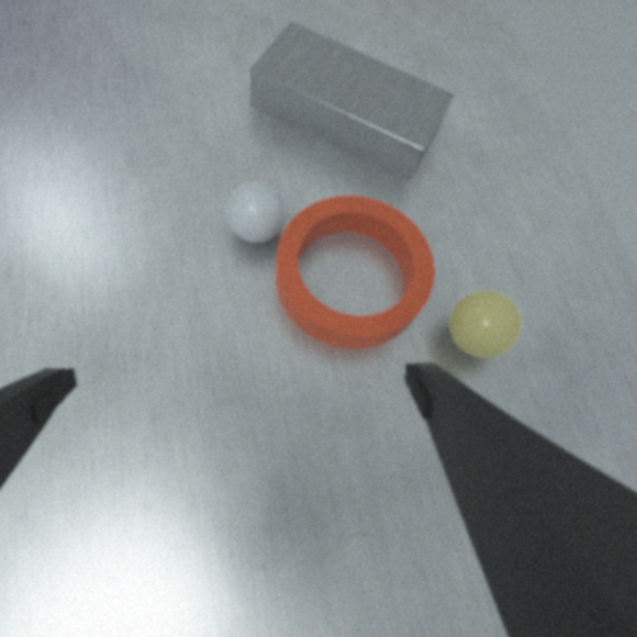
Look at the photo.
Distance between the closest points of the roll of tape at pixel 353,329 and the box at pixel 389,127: 0.045 m
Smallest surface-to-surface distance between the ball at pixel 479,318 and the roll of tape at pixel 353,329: 0.017 m
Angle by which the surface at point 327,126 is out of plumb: 0 deg
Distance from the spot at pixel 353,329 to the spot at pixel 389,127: 0.153 m
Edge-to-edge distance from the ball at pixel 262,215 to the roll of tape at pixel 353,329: 0.004 m
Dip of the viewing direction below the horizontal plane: 66 deg
